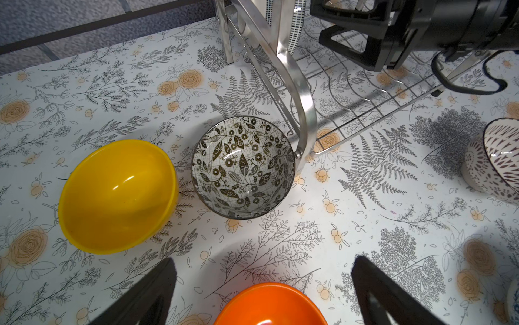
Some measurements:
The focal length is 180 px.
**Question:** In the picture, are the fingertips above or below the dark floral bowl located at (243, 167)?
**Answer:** below

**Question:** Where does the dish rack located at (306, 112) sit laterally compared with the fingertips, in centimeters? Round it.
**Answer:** right 4 centimeters

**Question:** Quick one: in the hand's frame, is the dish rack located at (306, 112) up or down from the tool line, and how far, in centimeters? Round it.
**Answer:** up 5 centimeters

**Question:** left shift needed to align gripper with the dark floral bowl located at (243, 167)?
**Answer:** yes

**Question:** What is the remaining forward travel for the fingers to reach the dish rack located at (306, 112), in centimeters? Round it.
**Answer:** 9 centimeters

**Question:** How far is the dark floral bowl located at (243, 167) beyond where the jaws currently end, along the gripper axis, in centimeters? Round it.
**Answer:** 16 centimeters

